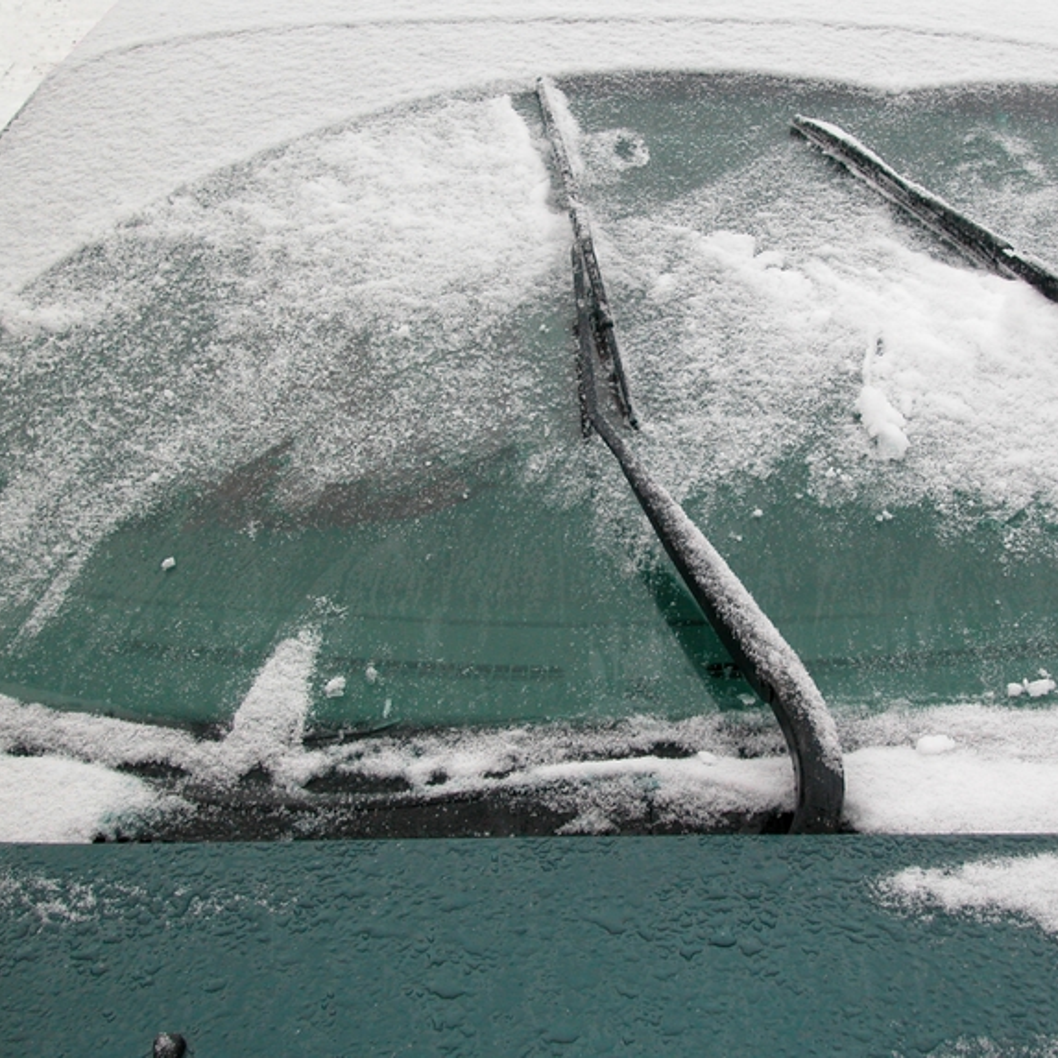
What does the windshield wiper near [687, 538] measure across in m? Digits only.
0.03
